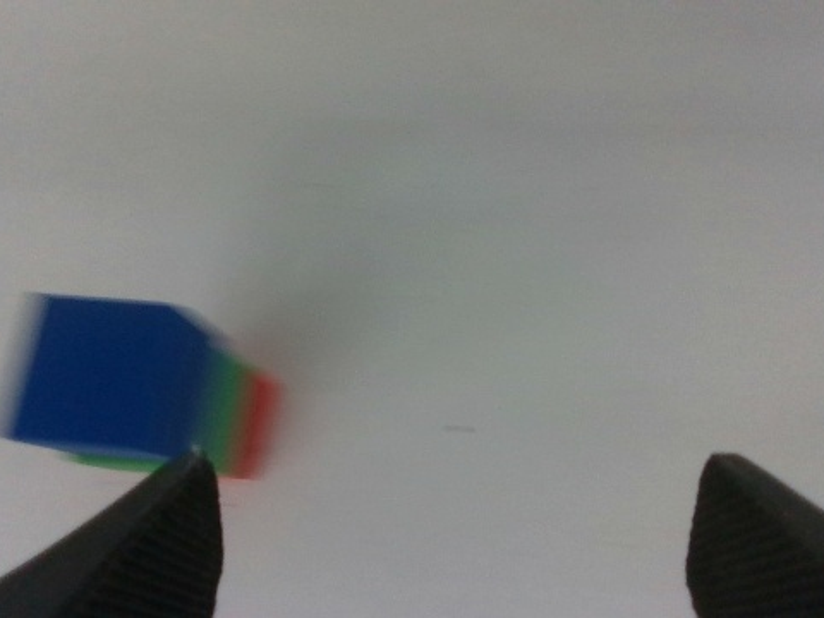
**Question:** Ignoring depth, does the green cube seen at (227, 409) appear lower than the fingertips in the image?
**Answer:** no

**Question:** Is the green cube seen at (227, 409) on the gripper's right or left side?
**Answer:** left

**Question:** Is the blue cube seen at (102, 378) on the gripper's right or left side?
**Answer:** left

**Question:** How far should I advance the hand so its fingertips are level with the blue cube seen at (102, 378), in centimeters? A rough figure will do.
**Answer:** 14 centimeters

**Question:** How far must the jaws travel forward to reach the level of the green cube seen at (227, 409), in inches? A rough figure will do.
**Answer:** 8 inches

